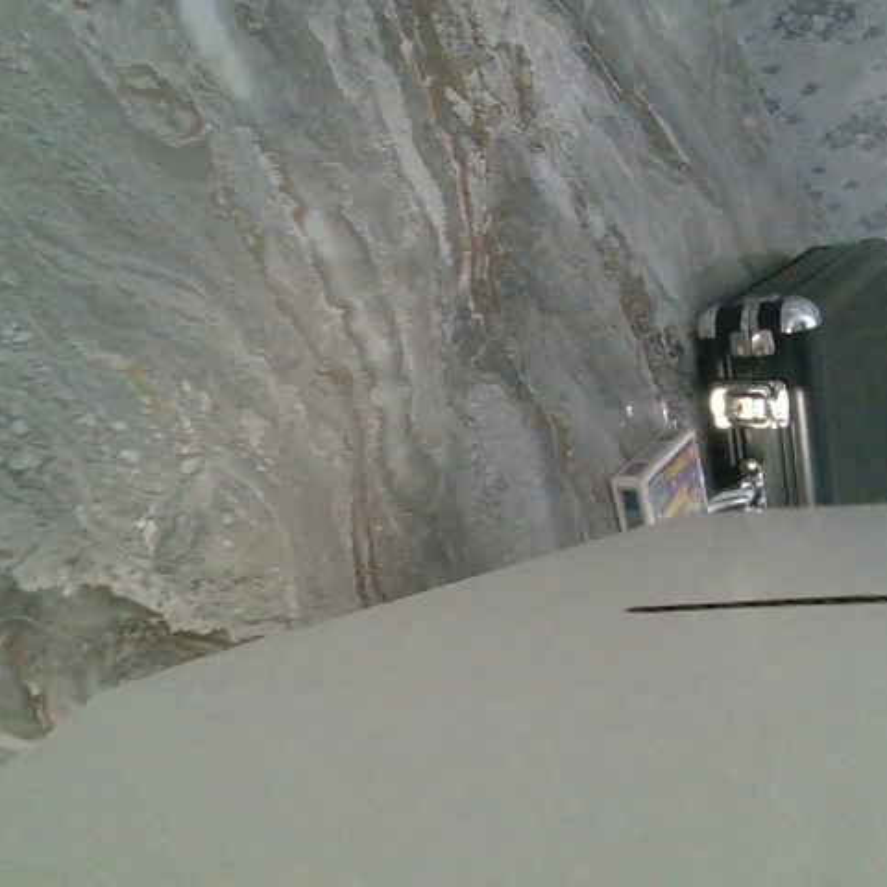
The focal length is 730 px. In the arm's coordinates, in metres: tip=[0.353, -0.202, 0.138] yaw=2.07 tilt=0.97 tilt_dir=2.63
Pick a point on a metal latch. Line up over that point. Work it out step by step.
Metal latch: at (740, 405)
Spot straight below the gripper: (95, 597)
Gap right in the image ≈ 0.318 m
Gap up in the image ≈ 0.058 m
Image right, in the arm's axes = (cos(yaw), sin(yaw)) = (cos(2.07), sin(2.07)) = (-0.479, 0.878)
Image up, in the arm's axes = (-sin(yaw), cos(yaw)) = (-0.878, -0.479)
Move = gap right * image right + gap up * image up = 0.318 * (-0.479, 0.878) + 0.058 * (-0.878, -0.479) = (-0.203, 0.251) m
Target = tip + move = (0.353, -0.202) + (-0.203, 0.251) = (0.150, 0.049) m
Distance to move = sqrt((-0.203)^2 + 0.251^2) = 0.323 m
Lined up before the move (within 0.02 m)? 0.323 >= 0.02, so no
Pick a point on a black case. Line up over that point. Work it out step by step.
Black case: at (801, 352)
Spot straight below the gripper: (95, 597)
Gap right in the image ≈ 0.314 m
Gap up in the image ≈ 0.084 m
Image right, in the arm's axes = (cos(yaw), sin(yaw)) = (cos(2.07), sin(2.07)) = (-0.479, 0.878)
Image up, in the arm's axes = (-sin(yaw), cos(yaw)) = (-0.878, -0.479)
Move = gap right * image right + gap up * image up = 0.314 * (-0.479, 0.878) + 0.084 * (-0.878, -0.479) = (-0.224, 0.235) m
Target = tip + move = (0.353, -0.202) + (-0.224, 0.235) = (0.129, 0.033) m
Distance to move = sqrt((-0.224)^2 + 0.235^2) = 0.325 m
Lined up before the move (within 0.02 m)? 0.325 >= 0.02, so no
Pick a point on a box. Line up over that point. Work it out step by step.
Box: at (658, 485)
Spot straight below the gripper: (95, 597)
Gap right in the image ≈ 0.246 m
Gap up in the image ≈ 0.017 m
Image right, in the arm's axes = (cos(yaw), sin(yaw)) = (cos(2.07), sin(2.07)) = (-0.479, 0.878)
Image up, in the arm's axes = (-sin(yaw), cos(yaw)) = (-0.878, -0.479)
Move = gap right * image right + gap up * image up = 0.246 * (-0.479, 0.878) + 0.017 * (-0.878, -0.479) = (-0.133, 0.208) m
Target = tip + move = (0.353, -0.202) + (-0.133, 0.208) = (0.220, 0.006) m
Distance to move = sqrt((-0.133)^2 + 0.208^2) = 0.247 m
Lined up before the move (within 0.02 m)? 0.247 >= 0.02, so no
